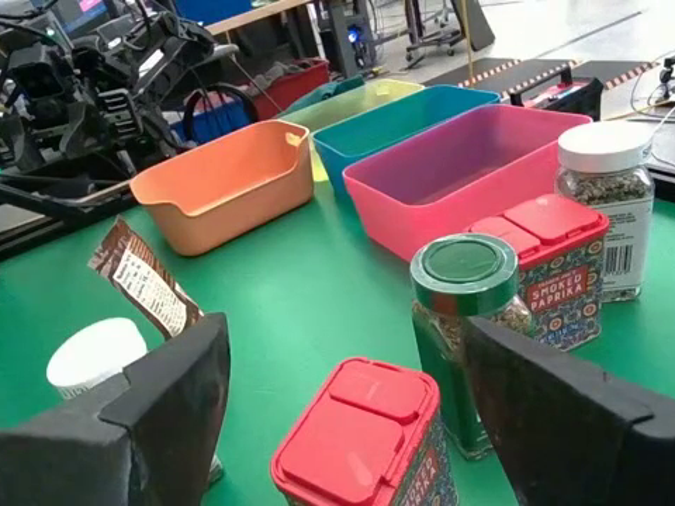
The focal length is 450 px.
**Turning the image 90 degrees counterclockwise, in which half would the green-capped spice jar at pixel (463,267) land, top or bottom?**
top

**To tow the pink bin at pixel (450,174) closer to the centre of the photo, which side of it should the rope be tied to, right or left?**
left

